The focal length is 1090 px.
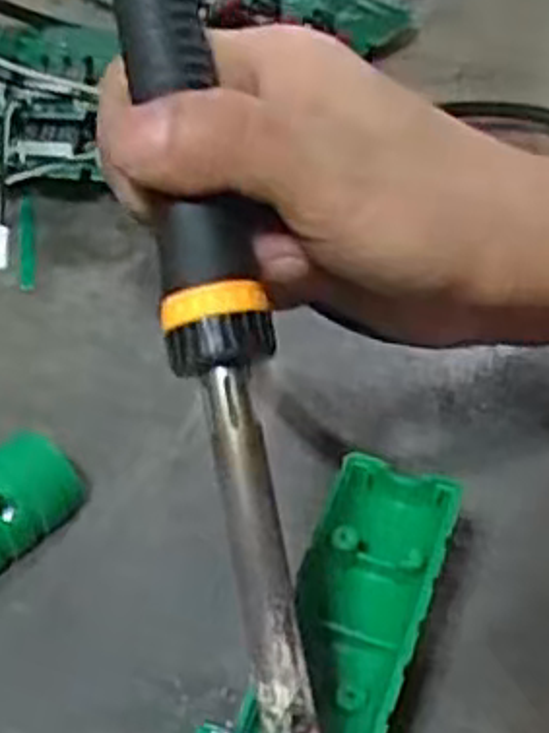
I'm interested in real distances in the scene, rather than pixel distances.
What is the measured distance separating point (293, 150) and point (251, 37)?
0.135ft

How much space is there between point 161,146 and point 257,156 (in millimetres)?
21

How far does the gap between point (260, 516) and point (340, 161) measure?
8.0 cm

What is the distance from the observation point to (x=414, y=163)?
10.01 inches

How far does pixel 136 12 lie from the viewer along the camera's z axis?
0.26 m

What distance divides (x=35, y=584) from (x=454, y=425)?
0.489ft

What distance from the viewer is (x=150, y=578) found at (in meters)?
0.33

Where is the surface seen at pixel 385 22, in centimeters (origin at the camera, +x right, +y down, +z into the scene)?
(5.1, -16.5, 54.8)

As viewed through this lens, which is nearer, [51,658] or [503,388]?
[51,658]

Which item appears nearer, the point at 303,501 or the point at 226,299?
the point at 226,299

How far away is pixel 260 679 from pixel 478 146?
0.13m

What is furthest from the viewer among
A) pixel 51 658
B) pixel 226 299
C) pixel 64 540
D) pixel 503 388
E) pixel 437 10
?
pixel 437 10

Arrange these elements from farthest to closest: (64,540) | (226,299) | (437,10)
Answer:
(437,10) → (64,540) → (226,299)

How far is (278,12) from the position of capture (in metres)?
0.55

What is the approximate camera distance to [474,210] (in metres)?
0.26

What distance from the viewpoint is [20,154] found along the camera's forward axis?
445 mm

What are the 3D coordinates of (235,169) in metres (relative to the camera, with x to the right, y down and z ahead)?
(-0.009, -0.042, 0.238)

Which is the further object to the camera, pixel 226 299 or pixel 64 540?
pixel 64 540

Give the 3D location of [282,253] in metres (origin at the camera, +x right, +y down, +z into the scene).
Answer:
(0.001, -0.027, 0.262)

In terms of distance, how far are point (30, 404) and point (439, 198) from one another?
18.0 cm

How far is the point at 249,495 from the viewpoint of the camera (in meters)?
0.24

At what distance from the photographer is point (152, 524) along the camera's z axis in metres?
0.34

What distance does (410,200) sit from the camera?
0.25 metres
